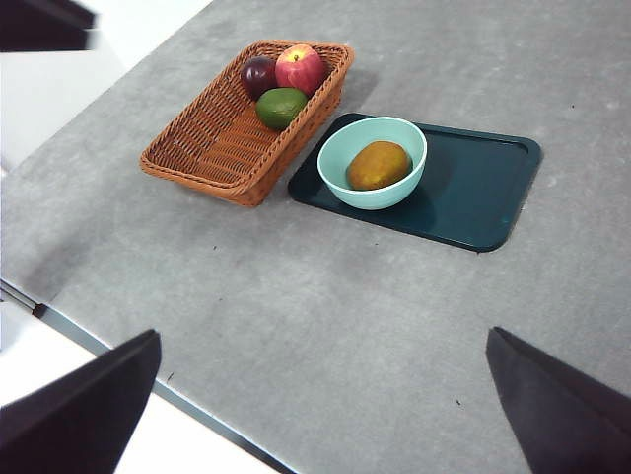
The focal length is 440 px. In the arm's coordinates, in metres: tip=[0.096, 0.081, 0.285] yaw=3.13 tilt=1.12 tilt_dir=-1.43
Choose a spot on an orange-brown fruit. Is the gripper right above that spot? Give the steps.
Orange-brown fruit: pixel (378, 166)
Where the gripper would land: below the picture
Offset right in the picture ~ -0.003 m
Offset up in the picture ~ 0.317 m
Picture right, in the arm's axes = (cos(yaw), sin(yaw)) = (cos(3.13), sin(3.13)) = (-1.000, 0.012)
Picture up, in the arm's axes = (-sin(yaw), cos(yaw)) = (-0.012, -1.000)
Move = offset right * picture right + offset up * picture up = -0.003 * (-1.000, 0.012) + 0.317 * (-0.012, -1.000) = (-0.001, -0.317) m
Target = tip + move = (0.096, 0.081) + (-0.001, -0.317) = (0.095, -0.236) m
Length of the move = sqrt((-0.001)**2 + (-0.317)**2) = 0.317 m
Lined up (within 0.02 m)? 0.317 >= 0.02, so no
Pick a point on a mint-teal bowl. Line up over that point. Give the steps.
Mint-teal bowl: pixel (398, 194)
Where the gripper would land: below the picture
Offset right in the picture ~ 0.014 m
Offset up in the picture ~ 0.270 m
Picture right, in the arm's axes = (cos(yaw), sin(yaw)) = (cos(3.13), sin(3.13)) = (-1.000, 0.012)
Picture up, in the arm's axes = (-sin(yaw), cos(yaw)) = (-0.012, -1.000)
Move = offset right * picture right + offset up * picture up = 0.014 * (-1.000, 0.012) + 0.270 * (-0.012, -1.000) = (-0.017, -0.270) m
Target = tip + move = (0.096, 0.081) + (-0.017, -0.270) = (0.079, -0.189) m
Length of the move = sqrt((-0.017)**2 + (-0.270)**2) = 0.271 m
Lined up before the move (within 0.02 m)? 0.271 >= 0.02, so no
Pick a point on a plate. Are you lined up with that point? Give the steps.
Plate: pixel (473, 189)
Where the gripper would land: below the picture
Offset right in the picture ~ 0.091 m
Offset up in the picture ~ 0.304 m
Picture right, in the arm's axes = (cos(yaw), sin(yaw)) = (cos(3.13), sin(3.13)) = (-1.000, 0.012)
Picture up, in the arm's axes = (-sin(yaw), cos(yaw)) = (-0.012, -1.000)
Move = offset right * picture right + offset up * picture up = 0.091 * (-1.000, 0.012) + 0.304 * (-0.012, -1.000) = (-0.095, -0.303) m
Target = tip + move = (0.096, 0.081) + (-0.095, -0.303) = (0.001, -0.222) m
Length of the move = sqrt((-0.095)**2 + (-0.303)**2) = 0.318 m
Lined up (within 0.02 m)? 0.318 >= 0.02, so no
